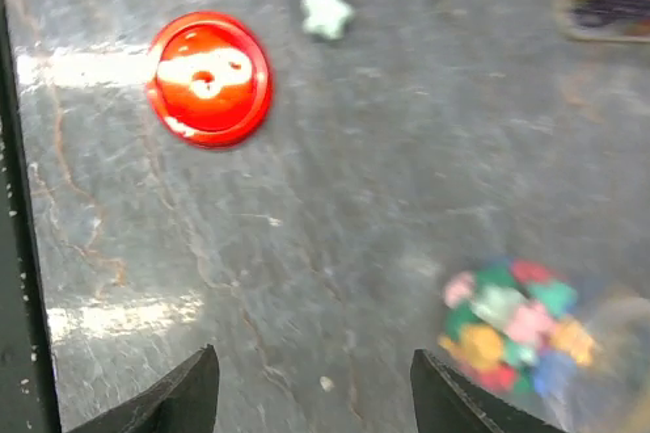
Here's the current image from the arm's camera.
[INFO] the round red lid at 210,88 aperture needed: 6.0 cm
[INFO] the round red lid at 210,88 z distance from camera: 25.7 cm
